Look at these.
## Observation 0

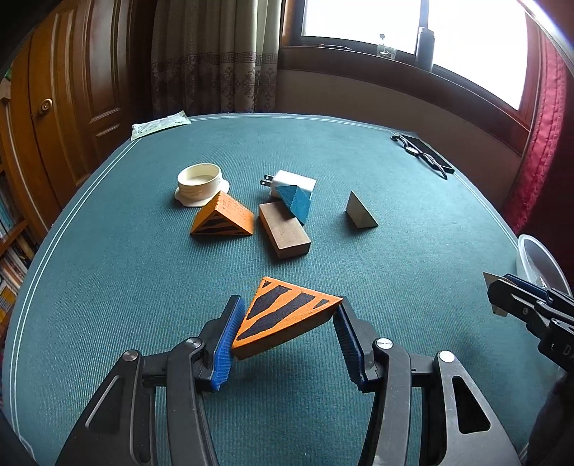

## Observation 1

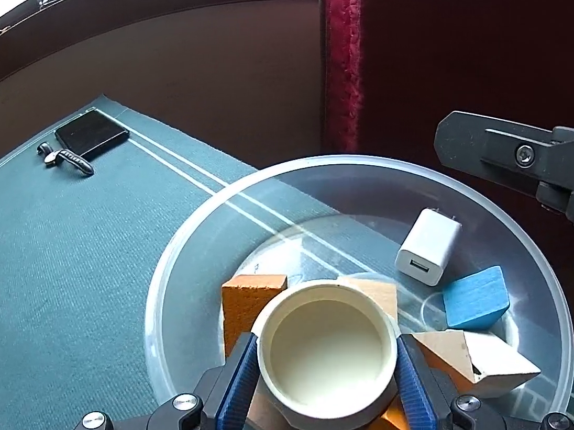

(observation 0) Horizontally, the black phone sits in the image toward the right.
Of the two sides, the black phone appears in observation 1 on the left.
